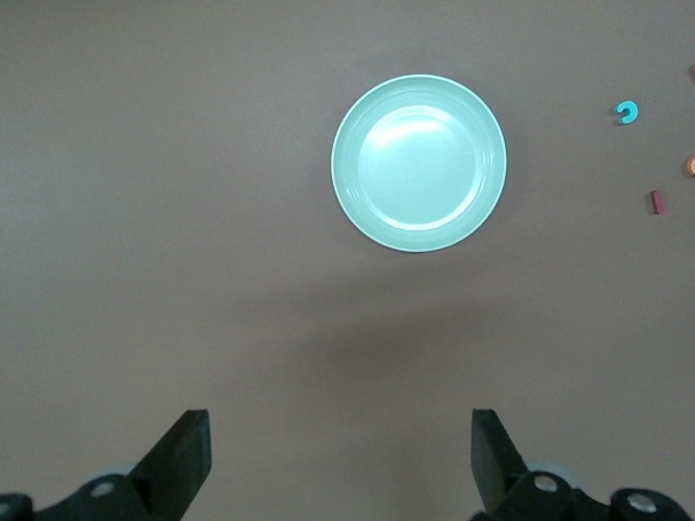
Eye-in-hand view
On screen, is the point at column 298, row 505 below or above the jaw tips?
below
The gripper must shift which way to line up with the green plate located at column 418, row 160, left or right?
right
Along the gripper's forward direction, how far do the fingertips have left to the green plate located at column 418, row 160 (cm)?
about 36.7 centimeters
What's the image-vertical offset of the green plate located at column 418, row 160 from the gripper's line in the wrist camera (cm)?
up by 13.6 centimeters
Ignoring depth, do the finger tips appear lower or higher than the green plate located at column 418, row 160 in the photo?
lower
